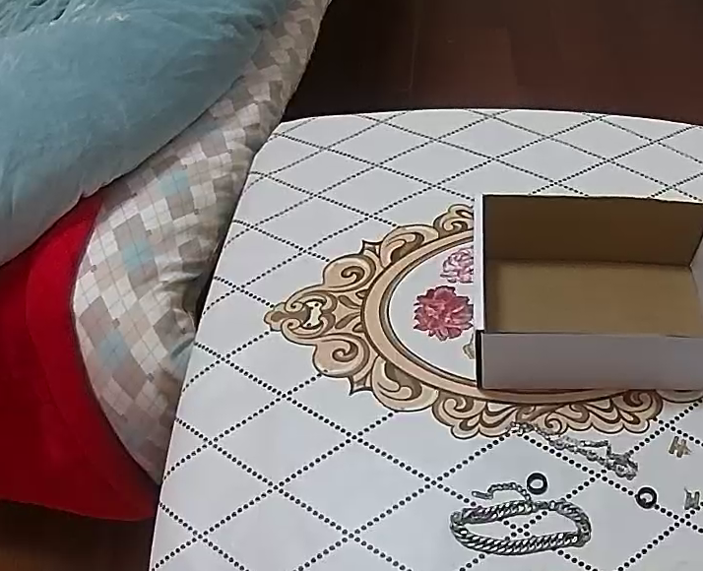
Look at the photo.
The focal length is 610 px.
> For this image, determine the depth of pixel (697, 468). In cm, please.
33.0 centimeters
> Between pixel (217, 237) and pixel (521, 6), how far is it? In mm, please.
1420 millimeters
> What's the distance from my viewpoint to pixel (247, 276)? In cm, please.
50.1 centimeters
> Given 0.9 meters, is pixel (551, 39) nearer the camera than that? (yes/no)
No
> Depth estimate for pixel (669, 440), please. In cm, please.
34.7 centimeters
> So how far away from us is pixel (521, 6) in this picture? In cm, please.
161.4 centimeters
